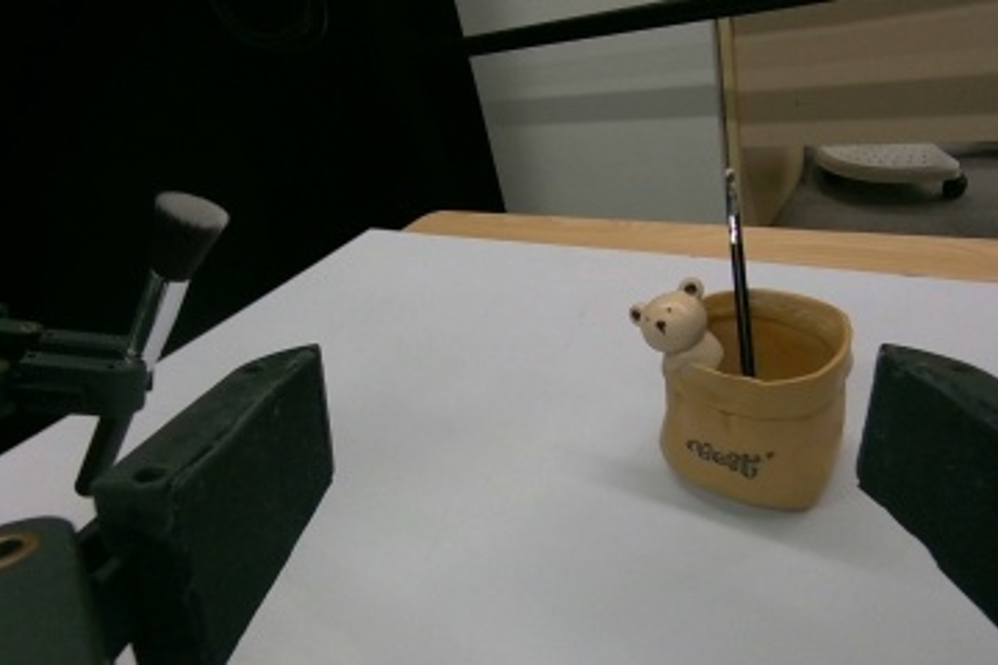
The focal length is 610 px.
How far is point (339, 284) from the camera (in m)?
0.600
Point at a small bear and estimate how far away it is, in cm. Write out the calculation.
Position in the image: (669, 320)
Endpoints: (662, 294), (699, 365)
Size in the image = √((699 − 662)² + (365 − 294)²) = 80 px
Actual size ≈ 3.3 cm
Distance = focal length × actual size / size in the image = 610 × 3.3 / 80 = 25.2 cm
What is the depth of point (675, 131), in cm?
151.7
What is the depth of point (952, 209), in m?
1.602
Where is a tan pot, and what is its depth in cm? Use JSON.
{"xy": [749, 436], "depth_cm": 24.6}
